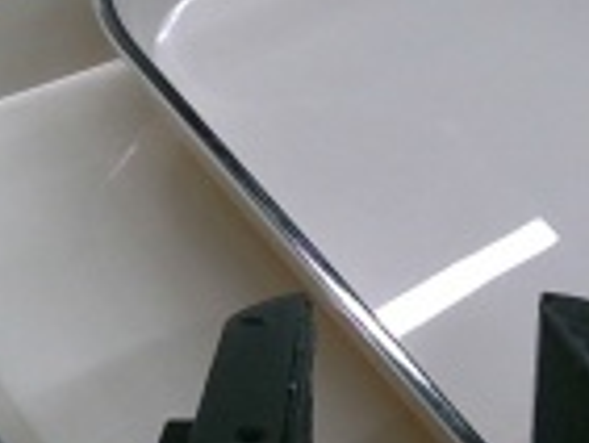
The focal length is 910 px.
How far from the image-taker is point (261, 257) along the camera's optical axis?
0.153 metres

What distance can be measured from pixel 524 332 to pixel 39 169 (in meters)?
0.086

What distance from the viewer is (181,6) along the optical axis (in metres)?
0.182

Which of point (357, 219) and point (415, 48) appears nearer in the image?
point (357, 219)

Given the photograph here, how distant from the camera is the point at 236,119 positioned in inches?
6.67

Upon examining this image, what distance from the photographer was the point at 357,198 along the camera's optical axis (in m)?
0.163

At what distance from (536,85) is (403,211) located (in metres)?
0.044

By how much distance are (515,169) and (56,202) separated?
0.274 ft

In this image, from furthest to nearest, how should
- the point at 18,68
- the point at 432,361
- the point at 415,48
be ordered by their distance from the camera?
the point at 415,48 > the point at 18,68 > the point at 432,361

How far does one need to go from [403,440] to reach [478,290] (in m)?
0.033

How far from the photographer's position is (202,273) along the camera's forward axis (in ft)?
0.489

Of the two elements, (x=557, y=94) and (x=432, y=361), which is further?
(x=557, y=94)

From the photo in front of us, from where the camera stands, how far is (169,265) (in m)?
0.150

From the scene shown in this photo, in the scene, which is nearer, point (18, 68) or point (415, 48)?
point (18, 68)

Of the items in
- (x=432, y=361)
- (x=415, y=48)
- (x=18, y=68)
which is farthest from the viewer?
(x=415, y=48)

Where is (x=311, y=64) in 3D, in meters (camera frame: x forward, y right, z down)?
(0.179, 0.004, -0.030)

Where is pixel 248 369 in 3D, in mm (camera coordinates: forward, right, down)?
(83, -4, 14)

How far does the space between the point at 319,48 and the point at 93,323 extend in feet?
0.240

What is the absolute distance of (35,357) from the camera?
137 mm

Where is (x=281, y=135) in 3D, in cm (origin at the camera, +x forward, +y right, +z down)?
(16.8, -0.2, -1.5)

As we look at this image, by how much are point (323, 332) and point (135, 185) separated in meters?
0.043

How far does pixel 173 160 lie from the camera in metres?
0.163

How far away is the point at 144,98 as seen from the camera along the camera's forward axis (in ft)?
0.562
